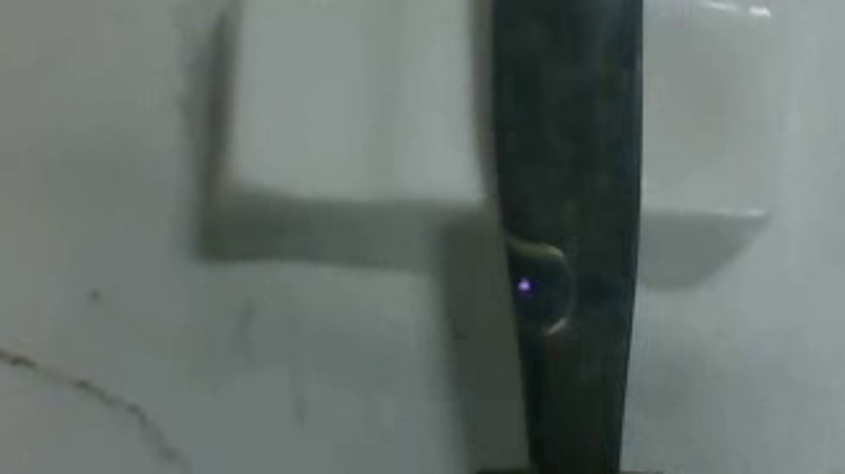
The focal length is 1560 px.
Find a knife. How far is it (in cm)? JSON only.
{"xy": [566, 32], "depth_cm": 19.3}
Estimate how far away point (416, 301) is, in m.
0.210
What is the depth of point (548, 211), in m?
0.195
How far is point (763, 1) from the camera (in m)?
0.216
